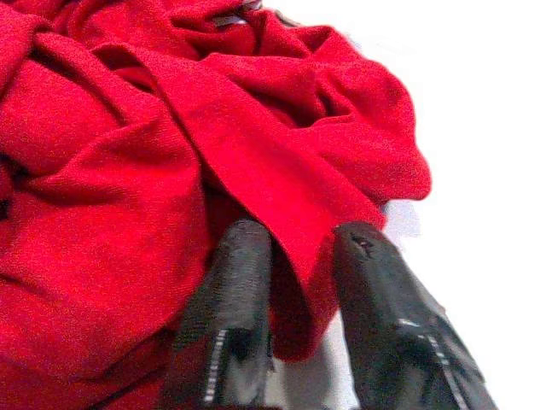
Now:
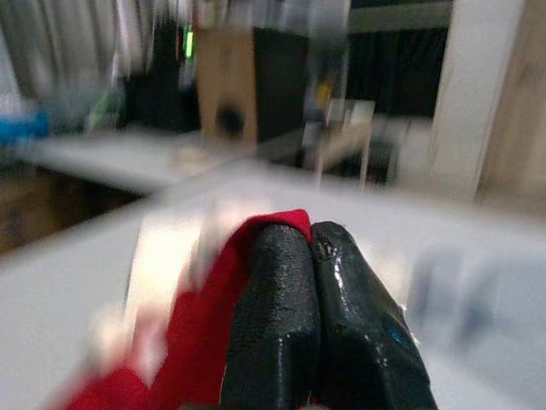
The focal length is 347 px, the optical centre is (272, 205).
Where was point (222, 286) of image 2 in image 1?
on the gripper
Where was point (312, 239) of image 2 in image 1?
on the gripper
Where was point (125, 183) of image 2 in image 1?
out of view
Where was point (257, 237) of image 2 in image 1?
on the gripper
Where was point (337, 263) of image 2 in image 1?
on the gripper
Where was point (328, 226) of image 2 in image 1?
on the gripper
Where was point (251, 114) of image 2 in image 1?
out of view
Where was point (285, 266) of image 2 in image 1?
on the gripper
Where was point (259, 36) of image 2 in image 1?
out of view
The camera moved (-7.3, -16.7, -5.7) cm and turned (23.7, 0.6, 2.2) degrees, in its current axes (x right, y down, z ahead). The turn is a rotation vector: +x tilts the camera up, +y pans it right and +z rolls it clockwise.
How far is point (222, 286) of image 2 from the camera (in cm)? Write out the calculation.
In image 1: it moves with the camera, so can't triangulate
Depth by eye ≈ 9.5 cm
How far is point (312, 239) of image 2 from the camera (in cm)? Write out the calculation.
In image 1: it moves with the camera, so can't triangulate
Depth by eye ≈ 8.4 cm
